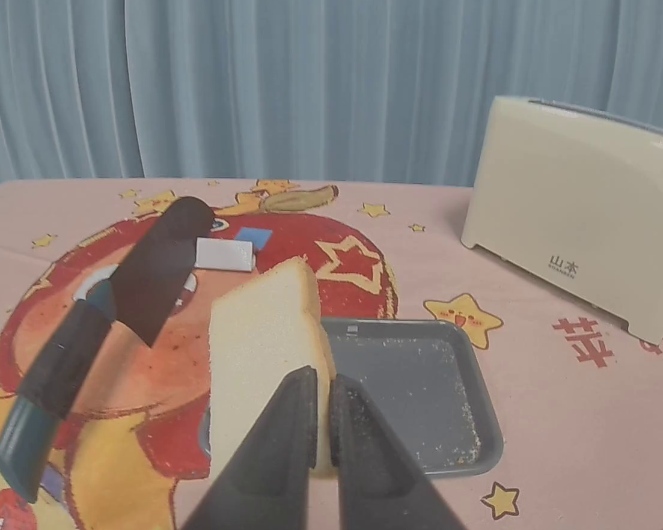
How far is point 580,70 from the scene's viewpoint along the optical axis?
0.665 metres

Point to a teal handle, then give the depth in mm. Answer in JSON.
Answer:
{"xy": [80, 345], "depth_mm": 134}

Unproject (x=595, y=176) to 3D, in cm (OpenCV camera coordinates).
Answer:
(20.8, -6.2, 19.3)

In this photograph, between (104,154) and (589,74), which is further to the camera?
(104,154)

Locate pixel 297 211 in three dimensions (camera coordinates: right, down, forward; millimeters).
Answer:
(-43, -68, 392)

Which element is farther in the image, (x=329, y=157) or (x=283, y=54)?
(x=329, y=157)

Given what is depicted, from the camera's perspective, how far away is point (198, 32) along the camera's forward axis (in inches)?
28.54

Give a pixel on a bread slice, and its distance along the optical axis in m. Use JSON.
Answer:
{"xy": [265, 362], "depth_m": 0.102}

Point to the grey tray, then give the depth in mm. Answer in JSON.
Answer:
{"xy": [424, 393], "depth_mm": 183}

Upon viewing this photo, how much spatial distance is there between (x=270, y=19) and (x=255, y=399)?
0.960 meters

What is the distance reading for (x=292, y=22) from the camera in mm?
711

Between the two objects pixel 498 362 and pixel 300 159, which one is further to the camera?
pixel 300 159

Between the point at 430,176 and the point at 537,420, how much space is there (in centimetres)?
88.4

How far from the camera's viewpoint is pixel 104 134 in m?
0.918

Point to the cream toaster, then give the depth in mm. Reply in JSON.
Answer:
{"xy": [604, 206], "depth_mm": 196}

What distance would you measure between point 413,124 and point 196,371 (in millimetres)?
884

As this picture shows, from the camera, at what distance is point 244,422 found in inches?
3.68

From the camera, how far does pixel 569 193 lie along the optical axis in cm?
21.6

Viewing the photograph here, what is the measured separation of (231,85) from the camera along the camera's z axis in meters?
0.853

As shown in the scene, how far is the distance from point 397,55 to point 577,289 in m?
0.784

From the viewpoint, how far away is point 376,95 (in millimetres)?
803
